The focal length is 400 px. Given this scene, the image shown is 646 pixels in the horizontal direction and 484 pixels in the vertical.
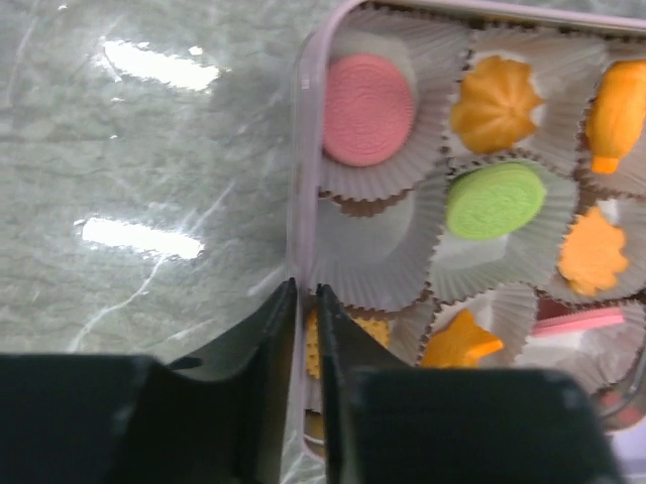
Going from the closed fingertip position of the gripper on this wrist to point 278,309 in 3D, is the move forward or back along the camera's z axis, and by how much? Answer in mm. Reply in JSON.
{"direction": "back", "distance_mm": 37}

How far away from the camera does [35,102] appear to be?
0.506ft

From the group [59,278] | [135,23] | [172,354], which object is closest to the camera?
[135,23]

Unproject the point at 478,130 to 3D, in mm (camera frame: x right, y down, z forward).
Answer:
(68, -49, 169)

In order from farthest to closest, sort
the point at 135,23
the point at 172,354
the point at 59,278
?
the point at 172,354 > the point at 59,278 > the point at 135,23

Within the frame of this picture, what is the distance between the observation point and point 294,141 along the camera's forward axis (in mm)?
173

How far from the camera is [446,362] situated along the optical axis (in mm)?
186

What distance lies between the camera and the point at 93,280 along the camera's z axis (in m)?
0.182

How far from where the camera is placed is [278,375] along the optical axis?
0.281 ft

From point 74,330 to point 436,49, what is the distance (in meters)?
0.205

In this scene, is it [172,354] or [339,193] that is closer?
[339,193]

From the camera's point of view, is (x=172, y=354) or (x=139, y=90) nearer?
(x=139, y=90)

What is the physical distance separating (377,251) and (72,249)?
13.9 centimetres

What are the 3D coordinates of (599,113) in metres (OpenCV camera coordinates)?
(0.113, -0.054, 0.160)

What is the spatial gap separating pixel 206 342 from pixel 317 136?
12.1 cm

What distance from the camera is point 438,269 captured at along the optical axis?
19.4 centimetres

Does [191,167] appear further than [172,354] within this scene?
No

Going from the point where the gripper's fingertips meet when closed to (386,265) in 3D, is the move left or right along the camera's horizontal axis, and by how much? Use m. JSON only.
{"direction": "right", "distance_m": 0.036}

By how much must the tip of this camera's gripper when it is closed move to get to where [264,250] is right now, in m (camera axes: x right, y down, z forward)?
(-0.021, -0.015, 0.042)

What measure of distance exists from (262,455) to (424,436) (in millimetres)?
49

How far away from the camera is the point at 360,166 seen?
0.547ft

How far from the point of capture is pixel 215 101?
0.165 m

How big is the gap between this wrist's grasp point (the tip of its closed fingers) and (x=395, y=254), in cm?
5.7

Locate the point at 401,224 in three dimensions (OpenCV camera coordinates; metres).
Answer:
(0.037, -0.009, 0.186)

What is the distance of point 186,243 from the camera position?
0.184 metres

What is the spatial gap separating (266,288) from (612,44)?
18.4cm

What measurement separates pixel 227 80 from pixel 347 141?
0.186 ft
